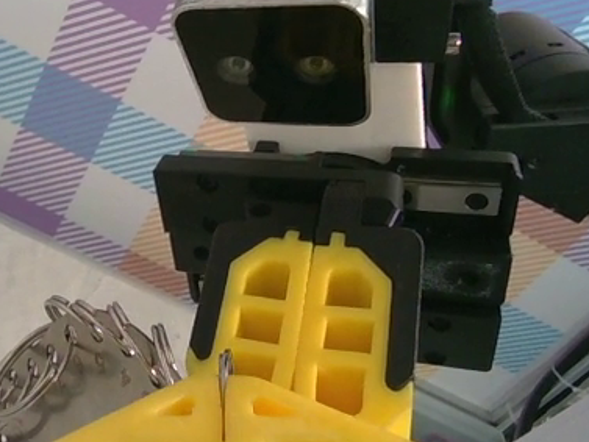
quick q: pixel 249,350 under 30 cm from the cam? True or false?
true
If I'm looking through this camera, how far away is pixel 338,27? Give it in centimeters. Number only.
12.1
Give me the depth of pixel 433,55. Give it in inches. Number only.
5.6
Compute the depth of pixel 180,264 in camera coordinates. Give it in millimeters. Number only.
195
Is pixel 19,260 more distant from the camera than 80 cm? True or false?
false
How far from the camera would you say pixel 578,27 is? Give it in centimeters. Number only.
60.8
